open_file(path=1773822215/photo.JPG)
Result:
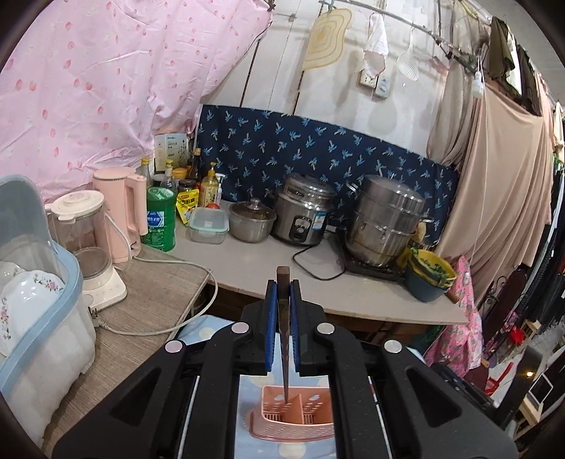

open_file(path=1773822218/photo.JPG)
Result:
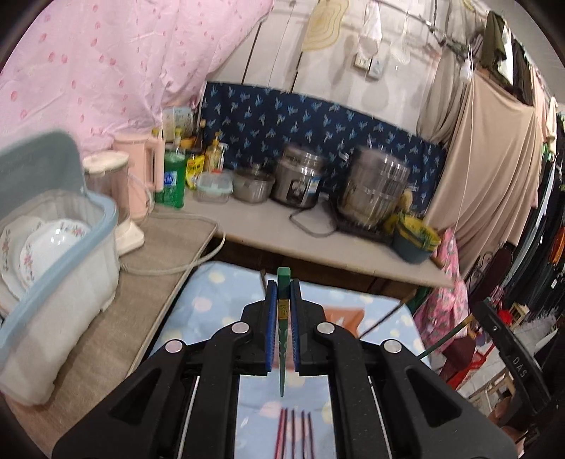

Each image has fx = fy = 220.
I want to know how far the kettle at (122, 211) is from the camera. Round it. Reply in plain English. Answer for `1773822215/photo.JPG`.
Looks like 44 cm.

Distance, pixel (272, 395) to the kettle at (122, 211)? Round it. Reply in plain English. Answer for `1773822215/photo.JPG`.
About 52 cm, straight-line.

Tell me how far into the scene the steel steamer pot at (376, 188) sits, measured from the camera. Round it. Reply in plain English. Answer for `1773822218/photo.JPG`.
I'd estimate 81 cm.

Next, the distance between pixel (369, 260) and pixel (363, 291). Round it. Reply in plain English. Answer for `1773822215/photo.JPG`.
Around 14 cm.

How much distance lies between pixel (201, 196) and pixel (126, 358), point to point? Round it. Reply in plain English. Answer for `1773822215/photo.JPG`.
About 75 cm.

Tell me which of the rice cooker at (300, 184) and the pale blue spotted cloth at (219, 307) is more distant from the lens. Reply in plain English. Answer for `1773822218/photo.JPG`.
Probably the rice cooker.

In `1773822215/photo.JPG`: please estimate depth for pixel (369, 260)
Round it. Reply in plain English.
Roughly 79 cm from the viewpoint.

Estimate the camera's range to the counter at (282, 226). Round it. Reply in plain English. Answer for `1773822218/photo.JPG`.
I'd estimate 83 cm.

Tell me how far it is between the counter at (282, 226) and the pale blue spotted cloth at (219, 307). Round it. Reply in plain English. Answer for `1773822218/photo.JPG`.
Close to 43 cm.

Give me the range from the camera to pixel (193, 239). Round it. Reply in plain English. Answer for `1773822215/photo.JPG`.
About 74 cm from the camera.

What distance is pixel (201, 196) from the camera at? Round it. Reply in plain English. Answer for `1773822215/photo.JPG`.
Close to 91 cm.

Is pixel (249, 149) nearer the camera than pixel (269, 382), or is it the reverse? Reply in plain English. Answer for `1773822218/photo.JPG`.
Pixel (269, 382) is the nearer one.

